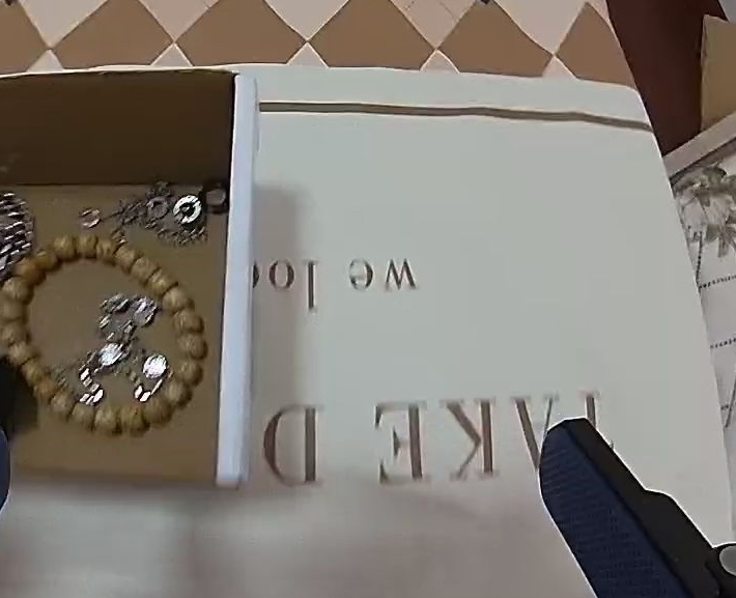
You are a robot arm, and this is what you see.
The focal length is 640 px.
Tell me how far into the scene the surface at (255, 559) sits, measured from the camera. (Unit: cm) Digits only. 20.6
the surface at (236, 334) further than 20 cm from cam no
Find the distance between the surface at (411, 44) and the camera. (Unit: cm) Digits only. 27.8
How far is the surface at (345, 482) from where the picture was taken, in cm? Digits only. 21.8
